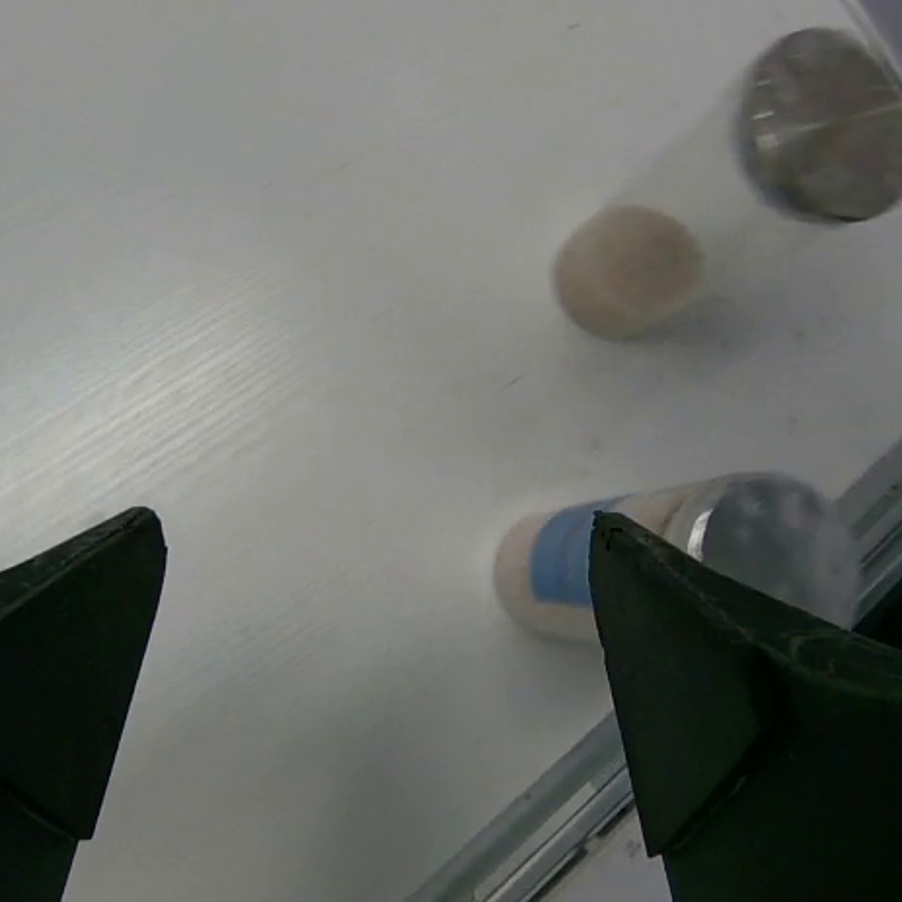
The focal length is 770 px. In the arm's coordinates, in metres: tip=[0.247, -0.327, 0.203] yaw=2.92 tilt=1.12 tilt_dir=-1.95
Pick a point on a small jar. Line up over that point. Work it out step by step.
Small jar: pixel (801, 152)
Spot straight below the gripper: (256, 570)
Error right in the picture: about 0.152 m
Error up in the picture: about 0.130 m
Picture right, in the arm's axes = (cos(yaw), sin(yaw)) = (cos(2.92), sin(2.92)) = (-0.976, 0.220)
Picture up, in the arm's axes = (-sin(yaw), cos(yaw)) = (-0.220, -0.976)
Move = error right * picture right + error up * picture up = 0.152 * (-0.976, 0.220) + 0.130 * (-0.220, -0.976) = (-0.177, -0.093) m
Target = tip + move = (0.247, -0.327) + (-0.177, -0.093) = (0.070, -0.420) m
Distance to move = sqrt((-0.177)^2 + (-0.093)^2) = 0.200 m
Lined up already (within 0.02 m)? 0.200 >= 0.02, so no
